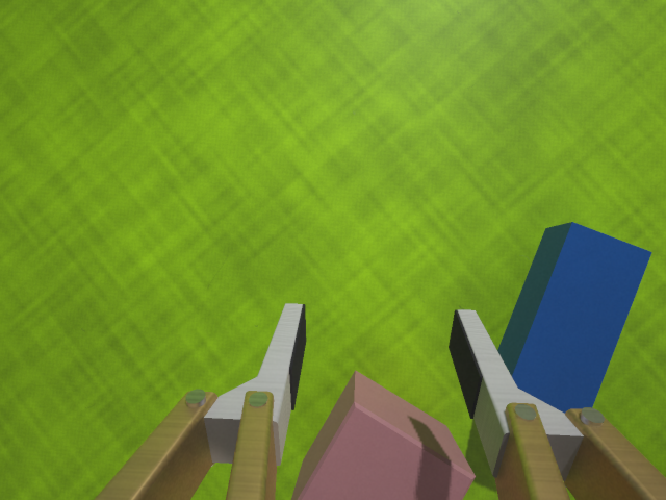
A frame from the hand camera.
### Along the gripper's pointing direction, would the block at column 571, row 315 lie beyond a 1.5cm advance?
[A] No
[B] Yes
B

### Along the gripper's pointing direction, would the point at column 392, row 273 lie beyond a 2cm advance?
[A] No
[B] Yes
B

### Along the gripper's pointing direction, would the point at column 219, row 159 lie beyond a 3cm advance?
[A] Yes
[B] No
A

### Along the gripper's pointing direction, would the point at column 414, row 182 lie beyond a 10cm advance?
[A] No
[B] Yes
A

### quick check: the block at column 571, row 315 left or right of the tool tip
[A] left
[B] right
B

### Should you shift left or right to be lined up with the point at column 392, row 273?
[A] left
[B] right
B

